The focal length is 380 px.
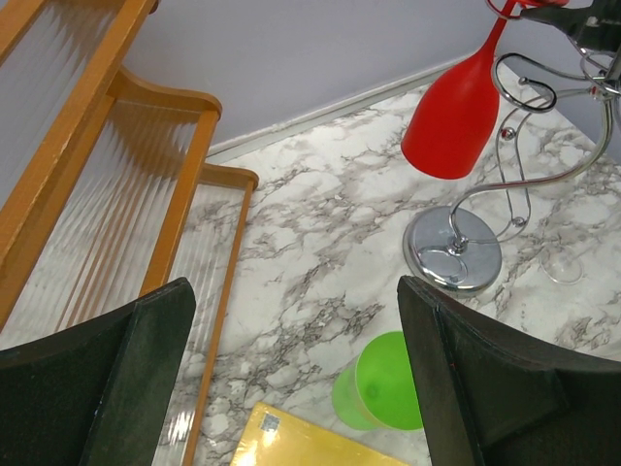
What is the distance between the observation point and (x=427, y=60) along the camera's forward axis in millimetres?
764

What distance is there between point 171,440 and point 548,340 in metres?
0.51

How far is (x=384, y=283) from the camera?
21.39 inches

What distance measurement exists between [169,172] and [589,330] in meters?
0.66

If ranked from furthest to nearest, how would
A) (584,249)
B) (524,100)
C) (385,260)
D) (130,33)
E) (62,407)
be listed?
(524,100), (584,249), (385,260), (130,33), (62,407)

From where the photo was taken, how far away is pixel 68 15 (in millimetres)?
357

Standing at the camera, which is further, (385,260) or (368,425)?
(385,260)

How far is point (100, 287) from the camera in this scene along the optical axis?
0.50m

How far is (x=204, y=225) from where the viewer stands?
55.9 centimetres

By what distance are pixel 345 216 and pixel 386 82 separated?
1.068 feet

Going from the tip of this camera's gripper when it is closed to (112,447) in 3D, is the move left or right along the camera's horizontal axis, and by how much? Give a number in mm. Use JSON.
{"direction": "left", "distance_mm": 40}

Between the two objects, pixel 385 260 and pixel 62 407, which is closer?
pixel 62 407

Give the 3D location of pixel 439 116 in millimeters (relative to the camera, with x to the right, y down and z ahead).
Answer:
(125, -121, 379)

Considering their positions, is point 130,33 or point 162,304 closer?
point 162,304

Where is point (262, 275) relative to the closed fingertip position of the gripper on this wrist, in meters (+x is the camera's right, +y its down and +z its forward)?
(-0.065, 0.033, 0.383)

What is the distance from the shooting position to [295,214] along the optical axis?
58.4 cm

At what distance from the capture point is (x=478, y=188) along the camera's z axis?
46.3cm

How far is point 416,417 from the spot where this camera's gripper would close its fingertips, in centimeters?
23.2

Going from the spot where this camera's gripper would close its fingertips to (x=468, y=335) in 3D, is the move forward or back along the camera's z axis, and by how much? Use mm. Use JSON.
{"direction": "back", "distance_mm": 63}

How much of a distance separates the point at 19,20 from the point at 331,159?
43.1 cm

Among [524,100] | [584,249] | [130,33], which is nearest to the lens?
[130,33]

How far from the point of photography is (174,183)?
1.930ft

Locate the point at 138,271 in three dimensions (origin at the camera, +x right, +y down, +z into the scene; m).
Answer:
(-0.240, 0.045, 0.516)

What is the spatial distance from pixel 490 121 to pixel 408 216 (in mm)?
241

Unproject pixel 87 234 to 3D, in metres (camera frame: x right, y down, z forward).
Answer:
(-0.318, -0.005, 0.531)

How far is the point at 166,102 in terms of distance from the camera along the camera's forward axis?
1.488 feet

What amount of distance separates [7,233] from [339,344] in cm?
37.8
